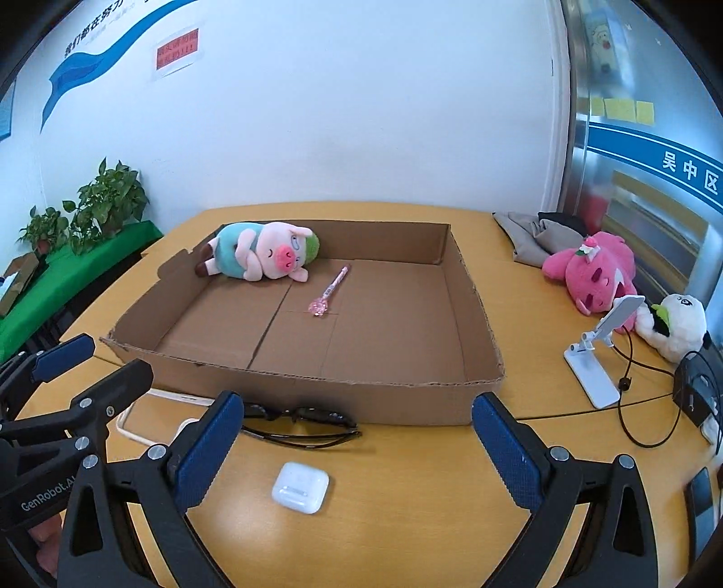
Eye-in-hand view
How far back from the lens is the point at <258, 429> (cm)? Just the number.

25

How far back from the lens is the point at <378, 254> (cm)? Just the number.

50

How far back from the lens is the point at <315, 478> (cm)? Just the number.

20

